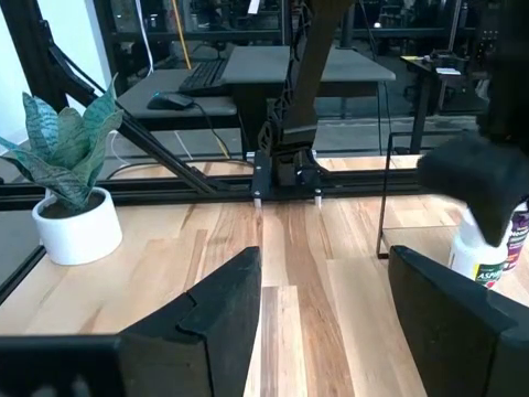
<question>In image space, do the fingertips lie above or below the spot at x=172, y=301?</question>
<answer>The fingertips appear above the spot at x=172, y=301 in the camera image.</answer>
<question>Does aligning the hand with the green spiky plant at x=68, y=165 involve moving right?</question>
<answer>No</answer>
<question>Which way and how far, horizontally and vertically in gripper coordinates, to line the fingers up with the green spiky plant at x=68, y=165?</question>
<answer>It's 29.3 centimeters left and 5.9 centimeters down in the gripper's frame.</answer>
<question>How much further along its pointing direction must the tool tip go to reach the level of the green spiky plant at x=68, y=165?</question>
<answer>32.8 centimeters along the approach axis.</answer>
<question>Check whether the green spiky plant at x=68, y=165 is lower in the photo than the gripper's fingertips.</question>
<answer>No.</answer>
